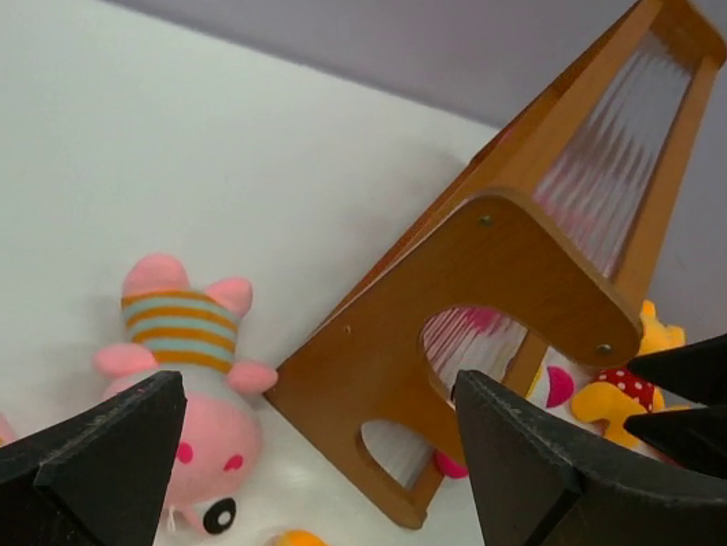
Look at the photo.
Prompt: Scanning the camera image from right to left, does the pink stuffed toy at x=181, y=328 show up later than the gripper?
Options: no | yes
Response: yes

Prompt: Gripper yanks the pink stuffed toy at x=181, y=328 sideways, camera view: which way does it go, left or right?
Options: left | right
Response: right

